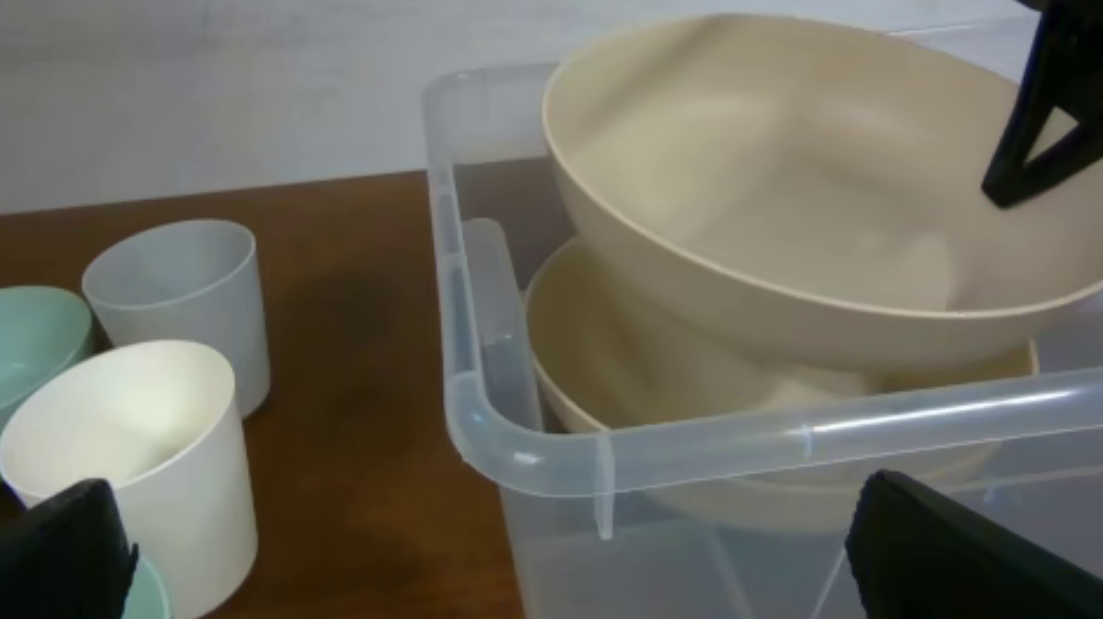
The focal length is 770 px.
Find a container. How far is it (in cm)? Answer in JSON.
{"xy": [660, 587], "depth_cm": 19.6}
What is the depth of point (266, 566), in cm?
29.8
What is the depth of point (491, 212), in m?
0.40
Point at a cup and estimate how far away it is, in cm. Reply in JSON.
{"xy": [163, 305], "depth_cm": 31.9}
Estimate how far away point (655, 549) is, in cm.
18.6
